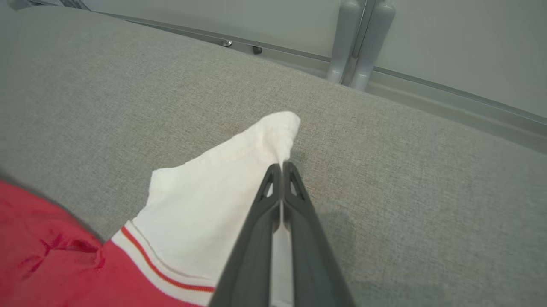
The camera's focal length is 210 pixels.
Query: How far is the surface at (190, 160) away from the surface at (172, 82) in cm?
Result: 9.6 cm
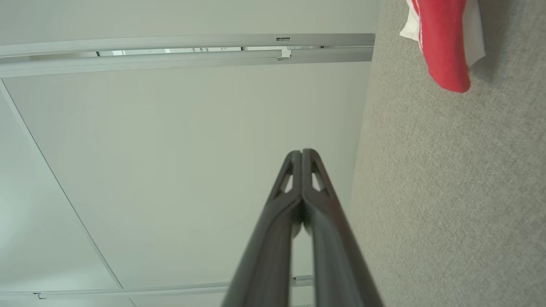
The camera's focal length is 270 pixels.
Query: How far is the garment near (442, 14) away from the surface at (139, 139) in cm?
Result: 74.9 cm
